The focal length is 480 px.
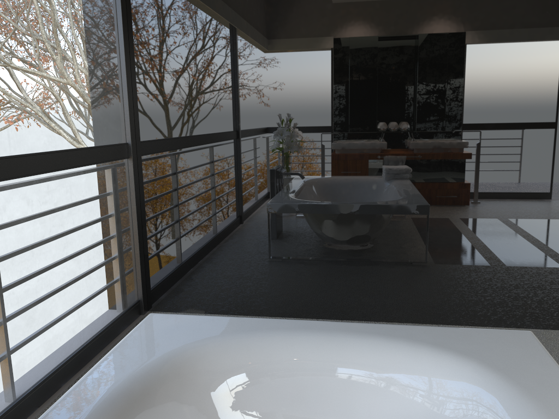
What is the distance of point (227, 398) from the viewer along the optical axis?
1490mm

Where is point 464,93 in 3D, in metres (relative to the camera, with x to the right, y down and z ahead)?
(0.99, -0.59, 2.58)

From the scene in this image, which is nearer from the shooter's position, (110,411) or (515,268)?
(110,411)

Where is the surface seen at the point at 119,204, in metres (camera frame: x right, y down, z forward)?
(-2.10, 0.00, 6.37)

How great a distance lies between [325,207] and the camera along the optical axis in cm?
281

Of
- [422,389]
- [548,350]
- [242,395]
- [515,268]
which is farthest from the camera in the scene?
[515,268]

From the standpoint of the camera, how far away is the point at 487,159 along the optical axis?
2.63m

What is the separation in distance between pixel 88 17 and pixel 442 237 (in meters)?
5.65

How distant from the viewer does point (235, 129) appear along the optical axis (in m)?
2.82

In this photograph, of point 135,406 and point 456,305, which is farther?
point 456,305

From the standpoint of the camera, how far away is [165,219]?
299 cm

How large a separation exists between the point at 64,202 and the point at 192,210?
55.6 inches

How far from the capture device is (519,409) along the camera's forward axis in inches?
46.7

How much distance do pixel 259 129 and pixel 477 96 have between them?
3.94 ft

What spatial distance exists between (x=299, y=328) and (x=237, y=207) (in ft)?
4.47

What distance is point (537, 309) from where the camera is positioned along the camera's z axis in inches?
107

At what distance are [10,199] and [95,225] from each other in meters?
0.94

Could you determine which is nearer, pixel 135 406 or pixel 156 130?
pixel 135 406

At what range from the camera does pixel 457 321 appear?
281 centimetres

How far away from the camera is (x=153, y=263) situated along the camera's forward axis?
3.05 meters

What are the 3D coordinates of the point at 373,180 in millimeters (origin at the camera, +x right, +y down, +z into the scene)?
(530, -135, 2743)

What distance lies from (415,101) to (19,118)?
12174mm

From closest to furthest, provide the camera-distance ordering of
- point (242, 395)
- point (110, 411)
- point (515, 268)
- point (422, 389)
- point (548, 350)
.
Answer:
1. point (110, 411)
2. point (422, 389)
3. point (242, 395)
4. point (548, 350)
5. point (515, 268)
